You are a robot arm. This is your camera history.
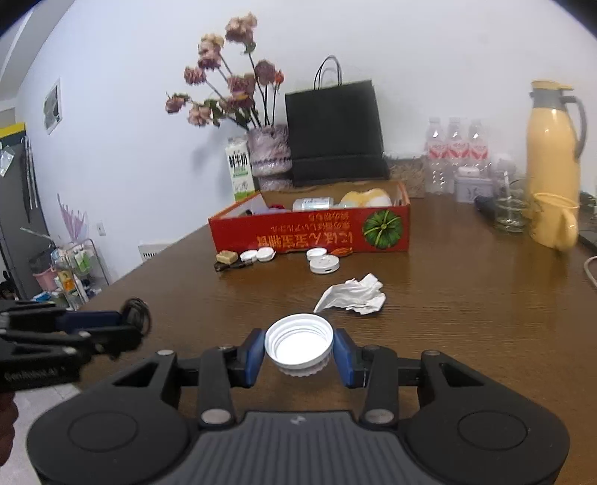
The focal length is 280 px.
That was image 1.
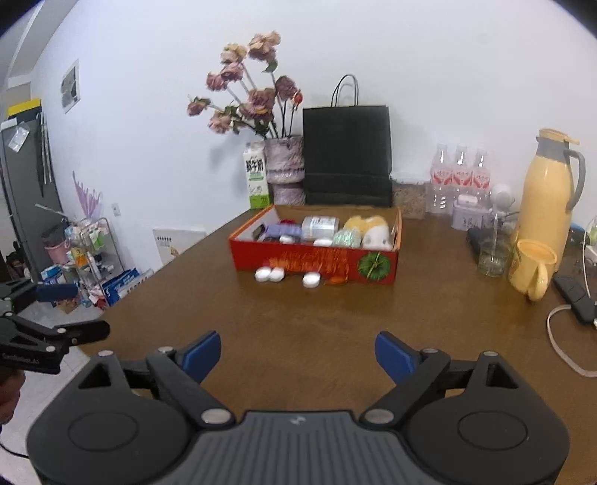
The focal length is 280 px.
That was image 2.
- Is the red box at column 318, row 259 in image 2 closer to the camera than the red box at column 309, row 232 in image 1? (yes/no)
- No
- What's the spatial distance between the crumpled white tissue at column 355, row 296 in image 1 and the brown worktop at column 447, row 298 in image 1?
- 10.8 cm
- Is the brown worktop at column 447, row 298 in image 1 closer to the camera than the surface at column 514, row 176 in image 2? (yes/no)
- Yes
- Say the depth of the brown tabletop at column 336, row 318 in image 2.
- 42.2 cm
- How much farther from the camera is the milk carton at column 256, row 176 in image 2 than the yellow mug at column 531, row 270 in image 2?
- 52.2 cm
